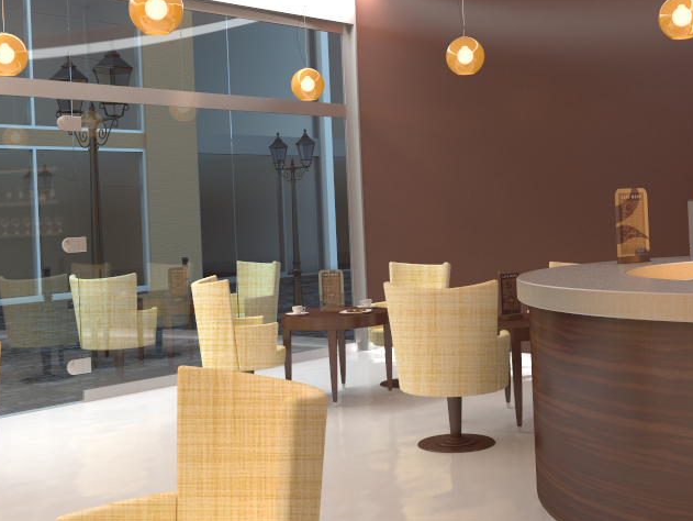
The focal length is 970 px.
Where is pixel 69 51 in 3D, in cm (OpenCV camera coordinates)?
(-228, -173, 812)

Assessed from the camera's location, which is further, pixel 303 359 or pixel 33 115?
pixel 303 359

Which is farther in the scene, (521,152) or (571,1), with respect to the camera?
(521,152)

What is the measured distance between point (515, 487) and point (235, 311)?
188 inches

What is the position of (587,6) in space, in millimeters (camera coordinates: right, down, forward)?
(2073, -2192, 8196)

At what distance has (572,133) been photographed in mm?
8424

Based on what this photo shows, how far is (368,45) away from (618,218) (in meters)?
5.51

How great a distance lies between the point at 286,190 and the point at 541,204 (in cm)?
260

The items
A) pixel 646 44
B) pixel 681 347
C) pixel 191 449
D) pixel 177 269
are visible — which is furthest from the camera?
pixel 177 269

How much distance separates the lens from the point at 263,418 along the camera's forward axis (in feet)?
8.79

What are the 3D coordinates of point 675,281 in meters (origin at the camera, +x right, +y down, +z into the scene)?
(1.33, 0.09, 3.86)

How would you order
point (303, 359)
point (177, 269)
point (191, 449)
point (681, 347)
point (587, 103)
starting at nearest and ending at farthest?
point (191, 449) < point (681, 347) < point (587, 103) < point (177, 269) < point (303, 359)

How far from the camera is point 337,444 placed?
6.21 m

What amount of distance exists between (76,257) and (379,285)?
3.37 meters

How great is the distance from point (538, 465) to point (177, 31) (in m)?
5.87

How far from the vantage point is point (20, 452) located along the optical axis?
21.4 ft

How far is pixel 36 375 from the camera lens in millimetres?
7950

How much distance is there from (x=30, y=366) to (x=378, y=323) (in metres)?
2.78

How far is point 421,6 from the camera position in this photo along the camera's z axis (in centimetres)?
969

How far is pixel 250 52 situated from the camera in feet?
31.1

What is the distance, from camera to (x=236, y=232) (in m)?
9.35

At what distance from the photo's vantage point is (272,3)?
31.3 feet

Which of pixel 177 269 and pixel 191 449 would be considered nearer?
pixel 191 449
